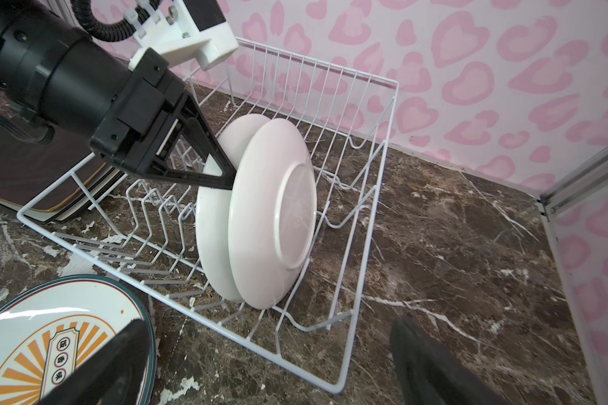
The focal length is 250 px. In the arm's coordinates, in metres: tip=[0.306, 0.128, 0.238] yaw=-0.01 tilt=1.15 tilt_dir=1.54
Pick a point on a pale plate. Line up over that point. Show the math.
Pale plate: pixel (272, 211)
Where the gripper would land: (255, 379)
Gap right in the picture ≈ 0.010 m
Gap up in the picture ≈ 0.109 m
Picture right, in the arm's axes = (cos(yaw), sin(yaw)) = (cos(-0.01), sin(-0.01)) = (1.000, -0.010)
Picture up, in the arm's axes = (-sin(yaw), cos(yaw)) = (0.010, 1.000)
Move = gap right × picture right + gap up × picture up = 0.010 × (1.000, -0.010) + 0.109 × (0.010, 1.000) = (0.011, 0.109) m
New position = tip + move = (0.306, 0.128) + (0.011, 0.109) = (0.317, 0.237) m
Length of the move = √(0.011² + 0.109²) = 0.110 m
Already lined up (within 0.02 m)? 0.110 ≥ 0.02, so no
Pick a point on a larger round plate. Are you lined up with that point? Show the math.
Larger round plate: pixel (23, 351)
Where the gripper would land: (255, 379)
Gap right in the picture ≈ -0.249 m
Gap up in the picture ≈ 0.024 m
Picture right, in the arm's axes = (cos(yaw), sin(yaw)) = (cos(-0.01), sin(-0.01)) = (1.000, -0.010)
Picture up, in the arm's axes = (-sin(yaw), cos(yaw)) = (0.010, 1.000)
Move = gap right × picture right + gap up × picture up = -0.249 × (1.000, -0.010) + 0.024 × (0.010, 1.000) = (-0.249, 0.026) m
New position = tip + move = (0.306, 0.128) + (-0.249, 0.026) = (0.057, 0.154) m
Length of the move = √((-0.249)² + 0.026²) = 0.250 m
Lined up (within 0.02 m)? 0.250 ≥ 0.02, so no
